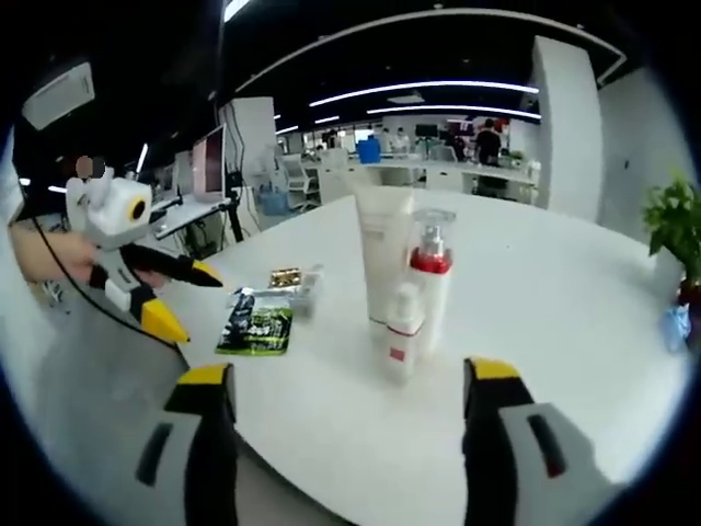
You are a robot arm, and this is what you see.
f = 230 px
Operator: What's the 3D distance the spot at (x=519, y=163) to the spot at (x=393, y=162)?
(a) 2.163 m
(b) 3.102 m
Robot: (b)
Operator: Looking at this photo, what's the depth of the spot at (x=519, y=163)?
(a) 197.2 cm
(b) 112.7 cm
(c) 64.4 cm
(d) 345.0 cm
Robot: (d)
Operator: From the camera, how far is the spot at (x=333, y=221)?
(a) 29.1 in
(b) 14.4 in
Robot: (a)
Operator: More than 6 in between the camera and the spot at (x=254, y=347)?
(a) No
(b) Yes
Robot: (b)
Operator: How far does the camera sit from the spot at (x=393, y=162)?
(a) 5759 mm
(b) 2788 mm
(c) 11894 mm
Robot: (b)
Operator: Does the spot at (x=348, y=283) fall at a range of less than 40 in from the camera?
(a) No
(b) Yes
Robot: (b)
